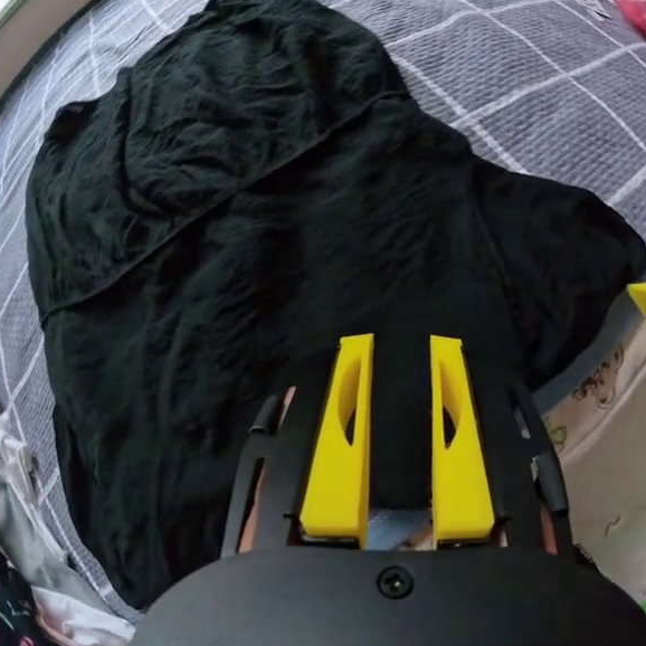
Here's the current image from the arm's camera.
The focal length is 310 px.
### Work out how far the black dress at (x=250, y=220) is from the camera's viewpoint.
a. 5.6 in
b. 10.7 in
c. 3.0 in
b.

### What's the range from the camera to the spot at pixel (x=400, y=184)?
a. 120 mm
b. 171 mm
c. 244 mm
c.

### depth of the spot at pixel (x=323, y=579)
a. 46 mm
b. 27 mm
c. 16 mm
a.

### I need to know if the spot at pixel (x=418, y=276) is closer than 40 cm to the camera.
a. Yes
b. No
a.

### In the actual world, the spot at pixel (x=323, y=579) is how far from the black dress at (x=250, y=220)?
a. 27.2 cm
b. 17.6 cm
a.

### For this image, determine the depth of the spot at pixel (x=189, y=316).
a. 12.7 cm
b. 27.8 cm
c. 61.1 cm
b.

